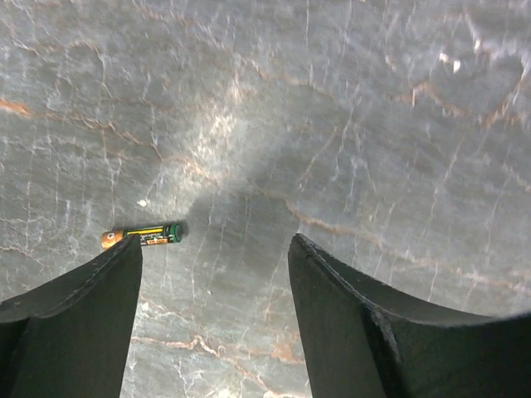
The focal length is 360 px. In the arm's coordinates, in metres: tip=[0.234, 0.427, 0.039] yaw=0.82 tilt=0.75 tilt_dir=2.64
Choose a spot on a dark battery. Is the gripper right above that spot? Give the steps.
Dark battery: at (168, 232)
Going straight down, the gripper lands at: (229, 224)
Error right in the image ≈ -0.031 m
Error up in the image ≈ -0.006 m
Image right, in the arm's axes = (cos(yaw), sin(yaw)) = (cos(0.82), sin(0.82)) = (0.682, 0.731)
Image up, in the arm's axes = (-sin(yaw), cos(yaw)) = (-0.731, 0.682)
Move = error right · image right + error up · image up = -0.031 · (0.682, 0.731) + (-0.006) · (-0.731, 0.682) = (-0.017, -0.027) m
Goal = tip + move = (0.234, 0.427) + (-0.017, -0.027) = (0.217, 0.400) m
Distance to move = √((-0.017)² + (-0.027)²) = 0.032 m
Lined up (within 0.02 m)? 0.032 ≥ 0.02, so no
